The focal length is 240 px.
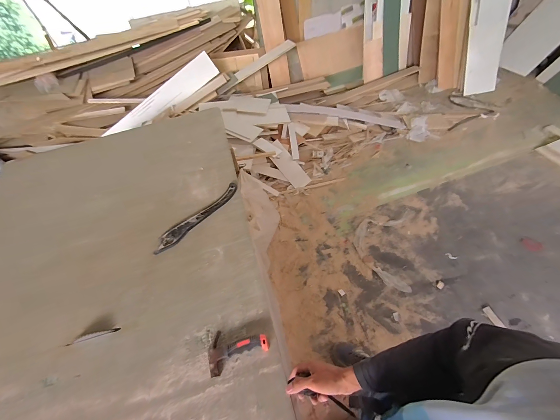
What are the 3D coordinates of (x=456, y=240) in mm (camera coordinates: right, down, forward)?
(1107, 189, 1500)

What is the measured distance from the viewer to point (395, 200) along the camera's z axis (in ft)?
5.84

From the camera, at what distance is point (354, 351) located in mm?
1190

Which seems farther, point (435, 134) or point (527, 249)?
point (435, 134)

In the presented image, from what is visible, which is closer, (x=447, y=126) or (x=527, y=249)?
(x=527, y=249)

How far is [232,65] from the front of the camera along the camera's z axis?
2315 millimetres

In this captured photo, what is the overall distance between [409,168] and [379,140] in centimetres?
35.9

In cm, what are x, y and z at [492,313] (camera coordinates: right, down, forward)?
(110.0, 53.8, 123.8)

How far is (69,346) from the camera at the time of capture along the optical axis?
676mm

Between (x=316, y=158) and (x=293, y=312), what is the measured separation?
1.26 metres

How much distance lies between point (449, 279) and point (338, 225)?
2.319 feet

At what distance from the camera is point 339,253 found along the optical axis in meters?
1.57

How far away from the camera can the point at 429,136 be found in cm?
213.2

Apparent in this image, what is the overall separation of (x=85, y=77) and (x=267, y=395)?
9.136 feet

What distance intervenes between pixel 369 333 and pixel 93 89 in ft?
9.44

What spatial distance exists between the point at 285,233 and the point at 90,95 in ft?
6.94

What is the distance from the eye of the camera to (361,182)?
1.86m

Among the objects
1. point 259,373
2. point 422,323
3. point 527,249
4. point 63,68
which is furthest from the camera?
point 63,68

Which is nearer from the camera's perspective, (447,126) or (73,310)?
(73,310)

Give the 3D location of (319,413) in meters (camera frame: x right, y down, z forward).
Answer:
(0.181, 0.943, 1.107)

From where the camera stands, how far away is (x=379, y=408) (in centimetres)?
46.5

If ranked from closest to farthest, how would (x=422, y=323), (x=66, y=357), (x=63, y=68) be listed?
(x=66, y=357), (x=422, y=323), (x=63, y=68)

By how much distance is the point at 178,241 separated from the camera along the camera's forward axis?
33.51 inches
